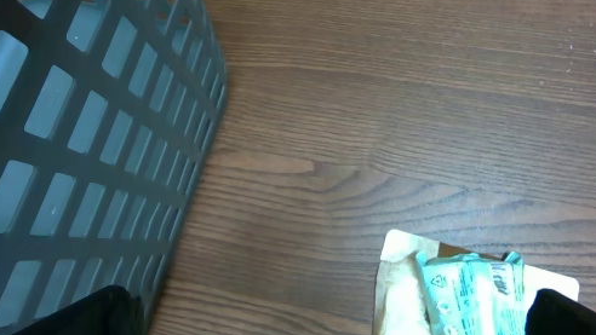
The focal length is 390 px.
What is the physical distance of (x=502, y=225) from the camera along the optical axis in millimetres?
315

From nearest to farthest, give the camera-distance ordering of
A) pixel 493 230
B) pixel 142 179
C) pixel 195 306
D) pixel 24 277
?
pixel 24 277 → pixel 142 179 → pixel 493 230 → pixel 195 306

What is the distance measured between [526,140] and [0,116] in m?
0.35

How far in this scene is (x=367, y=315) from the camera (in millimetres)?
315

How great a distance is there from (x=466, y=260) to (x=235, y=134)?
0.23 m

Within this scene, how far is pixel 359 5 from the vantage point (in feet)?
1.25

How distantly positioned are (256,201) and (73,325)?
0.27m

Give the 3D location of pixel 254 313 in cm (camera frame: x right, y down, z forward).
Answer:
(-3.5, 12.2, 32.9)

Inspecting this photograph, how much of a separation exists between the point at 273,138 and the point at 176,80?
0.12 metres

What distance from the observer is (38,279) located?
0.18 metres

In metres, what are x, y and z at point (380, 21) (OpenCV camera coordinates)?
(0.080, -0.140, 0.373)

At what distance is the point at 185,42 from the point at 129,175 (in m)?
0.09

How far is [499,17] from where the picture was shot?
357 millimetres

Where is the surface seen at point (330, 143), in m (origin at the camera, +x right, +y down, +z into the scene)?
(0.029, -0.022, 0.352)

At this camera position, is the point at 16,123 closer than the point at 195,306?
Yes

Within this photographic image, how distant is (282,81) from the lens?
1.222 ft

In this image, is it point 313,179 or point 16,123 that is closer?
point 16,123

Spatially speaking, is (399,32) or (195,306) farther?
(399,32)

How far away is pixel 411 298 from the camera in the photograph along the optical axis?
294 millimetres

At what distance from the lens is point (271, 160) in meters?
0.36

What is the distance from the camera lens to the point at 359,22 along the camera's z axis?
1.233 feet

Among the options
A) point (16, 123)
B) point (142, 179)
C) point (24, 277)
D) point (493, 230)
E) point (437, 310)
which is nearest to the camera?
point (16, 123)

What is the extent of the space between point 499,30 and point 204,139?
28.6 cm
